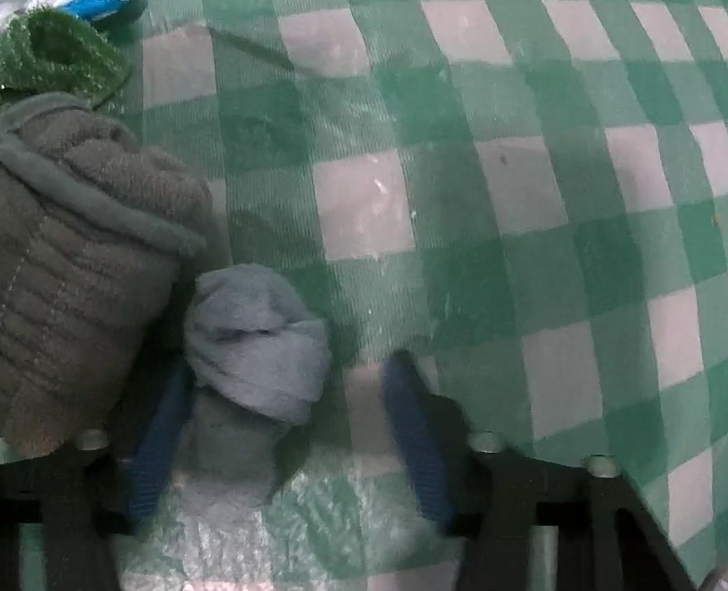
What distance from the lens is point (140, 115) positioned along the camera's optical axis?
0.133 m

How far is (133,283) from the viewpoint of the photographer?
0.086 metres

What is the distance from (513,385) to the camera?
0.135 metres

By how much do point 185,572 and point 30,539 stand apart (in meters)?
0.068

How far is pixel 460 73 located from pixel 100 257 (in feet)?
0.448

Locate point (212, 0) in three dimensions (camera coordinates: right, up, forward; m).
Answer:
(-0.058, 0.121, 0.135)

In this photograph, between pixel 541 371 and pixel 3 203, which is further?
pixel 541 371

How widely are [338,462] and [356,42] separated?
0.147 meters

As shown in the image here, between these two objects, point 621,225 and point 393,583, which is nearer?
point 393,583

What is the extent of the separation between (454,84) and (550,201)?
5.5 centimetres

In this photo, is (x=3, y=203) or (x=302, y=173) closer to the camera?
(x=3, y=203)

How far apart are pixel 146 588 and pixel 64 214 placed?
13.0cm

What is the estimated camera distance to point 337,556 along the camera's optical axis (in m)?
0.118

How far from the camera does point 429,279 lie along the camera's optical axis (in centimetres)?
13.7

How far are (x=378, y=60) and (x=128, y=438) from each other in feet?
0.474

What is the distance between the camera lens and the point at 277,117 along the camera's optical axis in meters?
0.137

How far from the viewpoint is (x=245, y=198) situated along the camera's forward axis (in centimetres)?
13.5

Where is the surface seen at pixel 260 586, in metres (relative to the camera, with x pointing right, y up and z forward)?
(-0.029, -0.098, 0.114)

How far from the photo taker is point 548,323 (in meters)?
0.137

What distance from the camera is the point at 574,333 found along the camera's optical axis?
13.7 centimetres

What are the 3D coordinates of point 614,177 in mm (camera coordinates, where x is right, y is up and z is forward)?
(102, 42, 143)
